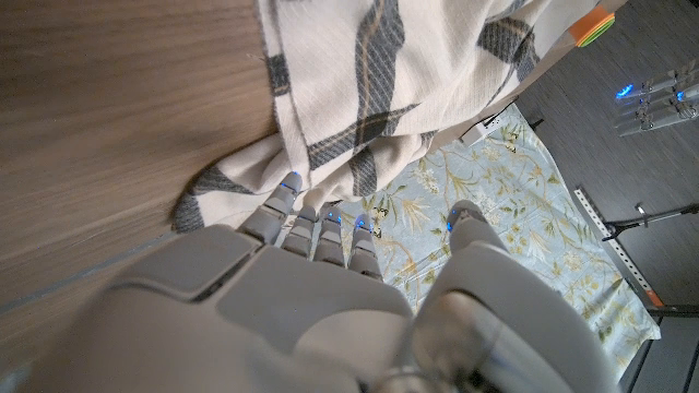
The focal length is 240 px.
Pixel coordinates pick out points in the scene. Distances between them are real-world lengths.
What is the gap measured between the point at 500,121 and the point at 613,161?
1.335 meters

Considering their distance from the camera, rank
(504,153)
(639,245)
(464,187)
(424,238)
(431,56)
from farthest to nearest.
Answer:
1. (639,245)
2. (504,153)
3. (464,187)
4. (424,238)
5. (431,56)

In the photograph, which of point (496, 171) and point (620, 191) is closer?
point (496, 171)

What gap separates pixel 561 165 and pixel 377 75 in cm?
217.2

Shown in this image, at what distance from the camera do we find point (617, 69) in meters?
1.433

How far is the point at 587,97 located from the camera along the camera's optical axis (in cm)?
156.4

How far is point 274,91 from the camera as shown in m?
0.186

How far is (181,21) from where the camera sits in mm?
119

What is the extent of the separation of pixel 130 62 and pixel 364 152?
0.918ft

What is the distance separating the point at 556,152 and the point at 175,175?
7.507 feet

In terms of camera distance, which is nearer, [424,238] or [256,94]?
[256,94]

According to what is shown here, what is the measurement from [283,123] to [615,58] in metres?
2.138

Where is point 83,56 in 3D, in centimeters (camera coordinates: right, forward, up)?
(-12.2, 10.9, 6.2)

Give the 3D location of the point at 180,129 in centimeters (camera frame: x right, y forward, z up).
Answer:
(-12.3, 17.2, 5.0)

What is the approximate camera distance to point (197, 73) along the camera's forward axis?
0.474ft

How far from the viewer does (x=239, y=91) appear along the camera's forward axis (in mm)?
172

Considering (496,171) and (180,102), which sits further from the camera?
(496,171)

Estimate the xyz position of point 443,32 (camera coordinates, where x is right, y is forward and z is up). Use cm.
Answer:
(7.8, 21.1, 13.9)

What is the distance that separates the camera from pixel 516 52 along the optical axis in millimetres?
303

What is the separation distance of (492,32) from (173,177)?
36.6cm

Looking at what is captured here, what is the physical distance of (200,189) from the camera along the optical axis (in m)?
0.225

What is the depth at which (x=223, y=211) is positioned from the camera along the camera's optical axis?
26.7 centimetres

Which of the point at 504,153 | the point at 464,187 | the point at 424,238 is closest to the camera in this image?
the point at 424,238
